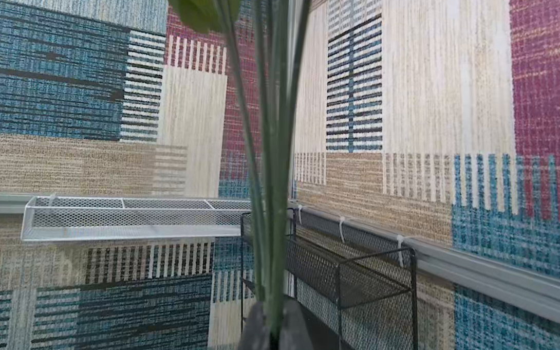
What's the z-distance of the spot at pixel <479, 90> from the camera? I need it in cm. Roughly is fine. It's about 42 centimetres away.
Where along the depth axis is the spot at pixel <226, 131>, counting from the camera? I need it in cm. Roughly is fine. It's roughly 78 centimetres from the lens.
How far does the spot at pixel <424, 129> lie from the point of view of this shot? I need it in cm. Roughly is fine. Its depth is about 49 centimetres.
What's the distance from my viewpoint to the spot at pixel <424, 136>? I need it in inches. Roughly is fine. 19 inches from the camera.
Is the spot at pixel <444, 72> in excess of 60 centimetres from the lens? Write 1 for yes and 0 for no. 0
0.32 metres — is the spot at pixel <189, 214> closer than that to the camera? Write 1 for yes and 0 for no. 0
